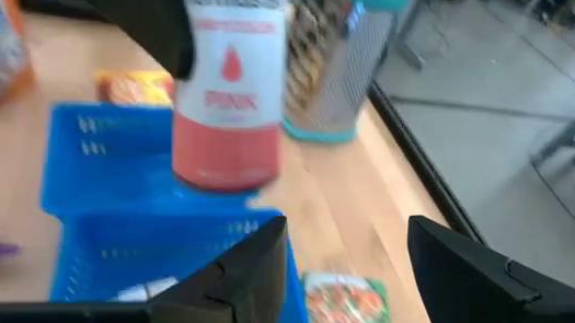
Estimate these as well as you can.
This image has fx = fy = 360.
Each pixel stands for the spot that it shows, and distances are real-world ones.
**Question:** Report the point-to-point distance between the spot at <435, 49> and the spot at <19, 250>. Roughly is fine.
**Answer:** Roughly 3.5 m.

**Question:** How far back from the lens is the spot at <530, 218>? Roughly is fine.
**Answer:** Roughly 1.9 m.

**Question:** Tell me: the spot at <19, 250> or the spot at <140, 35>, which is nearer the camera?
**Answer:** The spot at <140, 35>.

